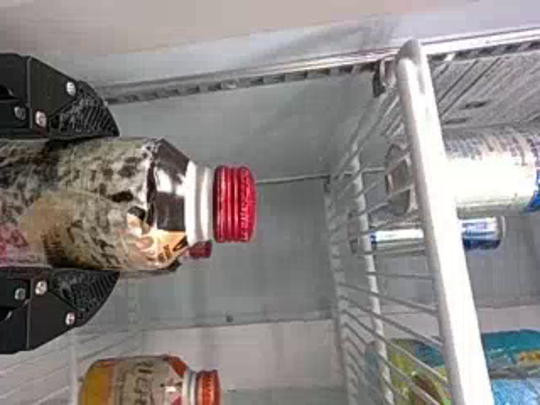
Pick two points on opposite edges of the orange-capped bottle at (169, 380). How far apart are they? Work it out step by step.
Physical size ≈ 12.9 cm
Endpoints: (83, 380), (218, 380)
Apparent size = 218 - 83 = 135 px
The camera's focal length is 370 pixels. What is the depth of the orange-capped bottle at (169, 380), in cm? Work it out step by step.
Distance from the camera = focal length × physical size / apparent size = 370 × 12.9 / 135 = 35.4 cm
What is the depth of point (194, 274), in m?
0.526
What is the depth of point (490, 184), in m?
0.200
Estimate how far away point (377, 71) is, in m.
0.227
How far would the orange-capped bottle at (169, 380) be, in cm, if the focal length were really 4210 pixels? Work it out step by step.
Distance from the camera = focal length × physical size / apparent size = 4210 × 12.9 / 135 = 402.3 cm
